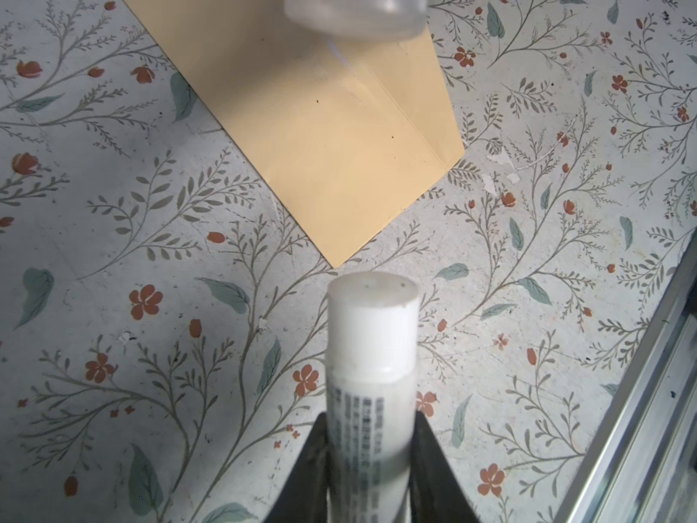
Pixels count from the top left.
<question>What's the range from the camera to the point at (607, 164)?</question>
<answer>241 mm</answer>
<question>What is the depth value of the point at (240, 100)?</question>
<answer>194 mm</answer>
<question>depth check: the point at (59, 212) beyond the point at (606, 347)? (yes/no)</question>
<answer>No</answer>
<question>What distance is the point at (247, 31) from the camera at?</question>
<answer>205 mm</answer>
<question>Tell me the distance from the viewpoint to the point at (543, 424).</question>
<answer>192 mm</answer>
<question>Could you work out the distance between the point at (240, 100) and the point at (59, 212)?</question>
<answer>115 mm</answer>
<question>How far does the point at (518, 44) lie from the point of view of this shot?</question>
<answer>246 mm</answer>
